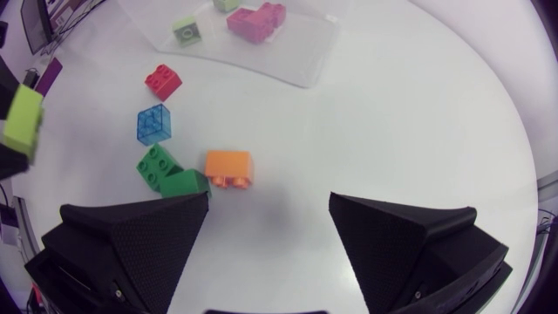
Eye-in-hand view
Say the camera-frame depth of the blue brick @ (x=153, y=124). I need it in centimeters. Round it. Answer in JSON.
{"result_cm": 16}

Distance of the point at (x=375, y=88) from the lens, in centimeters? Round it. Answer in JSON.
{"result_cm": 19}

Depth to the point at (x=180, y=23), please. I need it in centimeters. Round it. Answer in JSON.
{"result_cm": 19}

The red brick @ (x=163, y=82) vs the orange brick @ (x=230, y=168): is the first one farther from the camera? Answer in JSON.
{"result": true}

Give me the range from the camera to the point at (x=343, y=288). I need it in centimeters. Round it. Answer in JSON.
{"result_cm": 13}

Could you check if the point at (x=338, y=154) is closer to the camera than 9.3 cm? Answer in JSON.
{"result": false}

